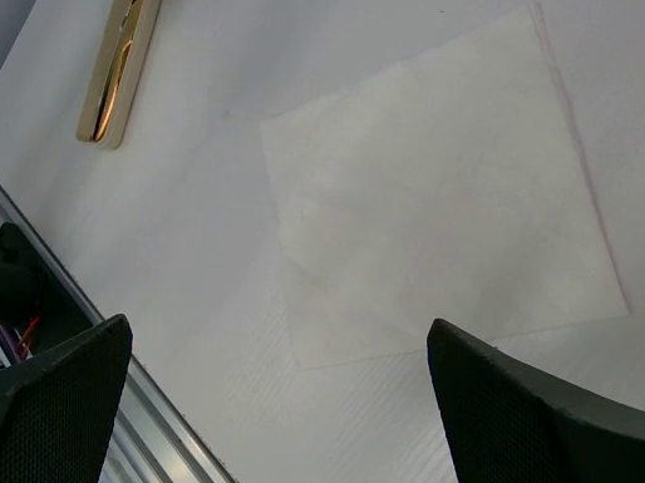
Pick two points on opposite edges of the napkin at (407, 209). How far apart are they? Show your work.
Actual span ≈ 19.8 cm
Opposite edges: (281, 246), (581, 159)
Span in the image = √((581 − 281)² + (246 − 159)²) = 312 px
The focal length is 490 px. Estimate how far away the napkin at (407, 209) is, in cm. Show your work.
Distance from the camera = focal length × actual span ÷ span in the image = 490 × 19.8 ÷ 312 = 31.1 cm
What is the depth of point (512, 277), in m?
0.283
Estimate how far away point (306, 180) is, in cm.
36.4
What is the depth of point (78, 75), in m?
0.531
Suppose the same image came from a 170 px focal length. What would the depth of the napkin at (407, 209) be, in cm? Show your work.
Distance from the camera = focal length × actual span ÷ span in the image = 170 × 19.8 ÷ 312 = 10.8 cm
